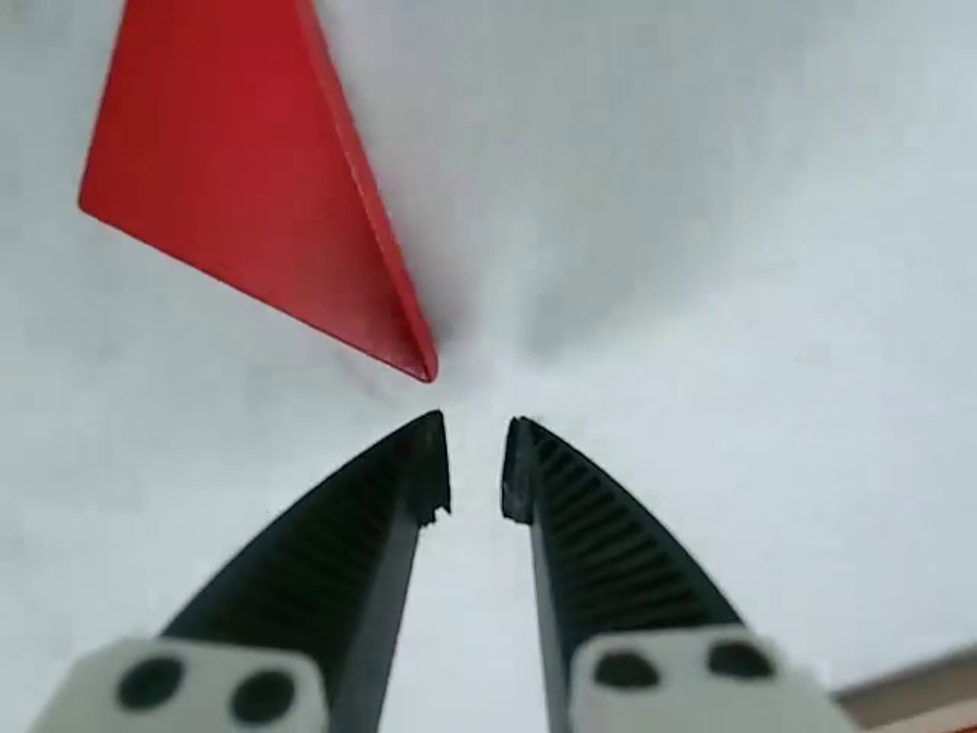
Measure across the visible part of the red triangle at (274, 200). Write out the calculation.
True span ≈ 4.5 cm
Edge pixels: (232, 285), (338, 74)
Span in the image = √((338 − 232)² + (285 − 74)²) = 236 px
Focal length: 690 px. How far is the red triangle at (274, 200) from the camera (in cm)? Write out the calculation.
Distance from the camera = focal length × true span / span in the image = 690 × 4.5 / 236 = 13.2 cm
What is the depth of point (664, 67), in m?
0.124
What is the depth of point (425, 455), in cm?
11.9
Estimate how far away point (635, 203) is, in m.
0.134
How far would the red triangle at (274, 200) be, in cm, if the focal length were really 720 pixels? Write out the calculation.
Distance from the camera = focal length × true span / span in the image = 720 × 4.5 / 236 = 13.7 cm
